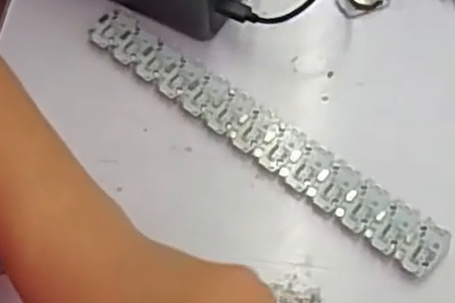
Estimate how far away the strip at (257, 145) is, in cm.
39.3
